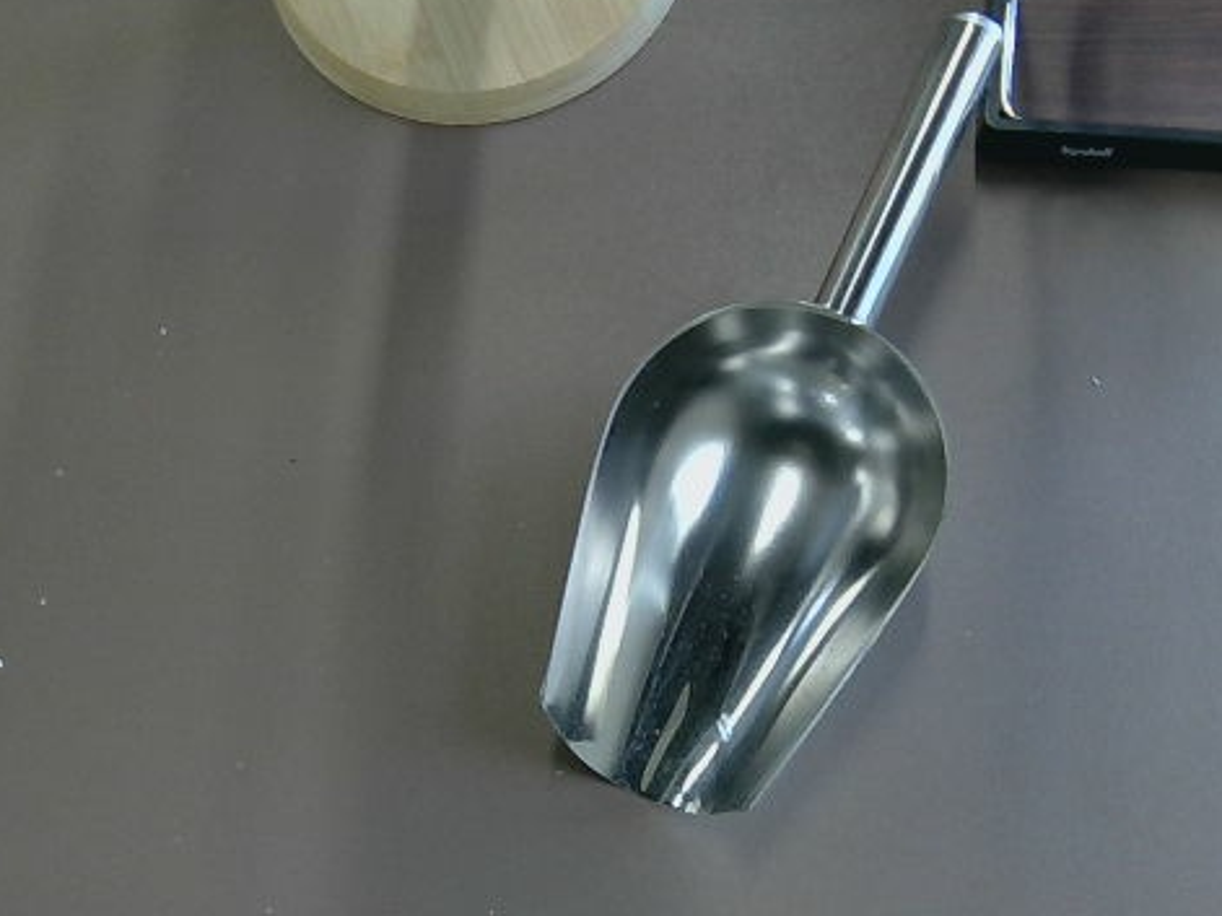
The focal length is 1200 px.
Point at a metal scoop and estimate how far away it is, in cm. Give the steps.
Pixel: (758, 577)
Edge pixels: (654, 353), (945, 450)
Size in pixels = √((945 − 654)² + (450 − 353)²) = 307 px
Real size ≈ 8.5 cm
Distance from the camera = focal length × real size ÷ size in pixels = 1200 × 8.5 ÷ 307 = 33.2 cm
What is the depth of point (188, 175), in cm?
41.1
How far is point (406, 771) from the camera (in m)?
0.365
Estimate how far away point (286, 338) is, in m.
0.396
